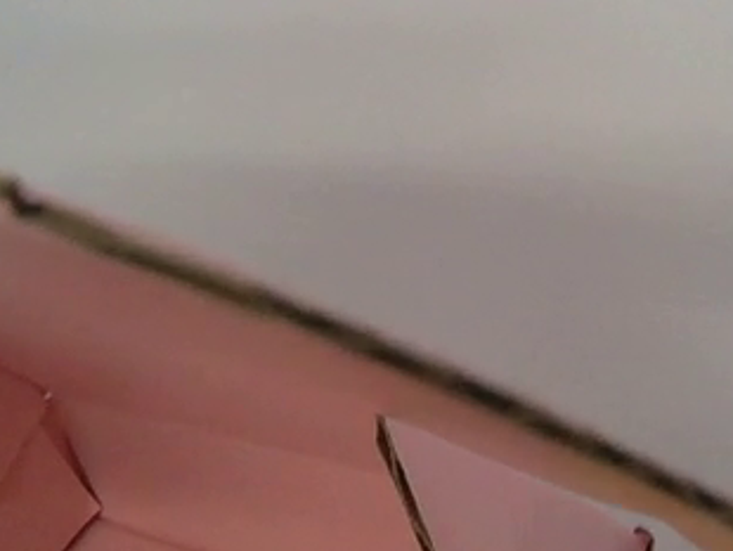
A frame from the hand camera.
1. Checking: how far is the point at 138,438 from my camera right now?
20.3 cm
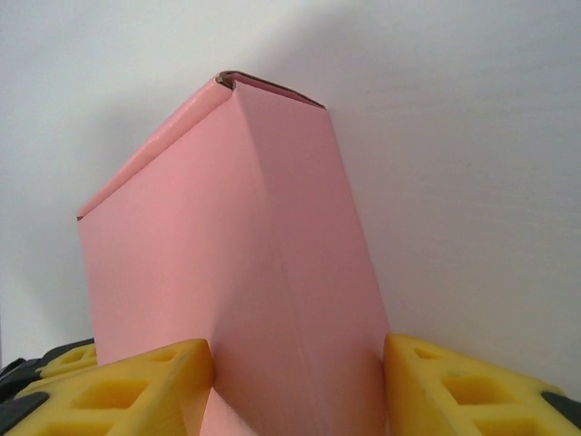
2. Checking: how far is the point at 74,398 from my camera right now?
6.2 cm
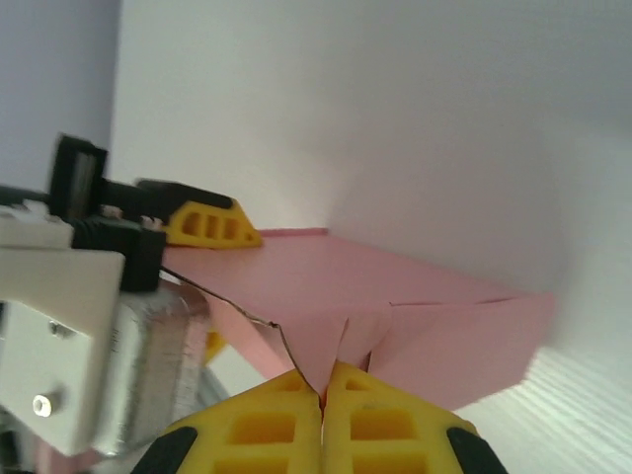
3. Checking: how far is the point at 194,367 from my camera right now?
10.8 cm
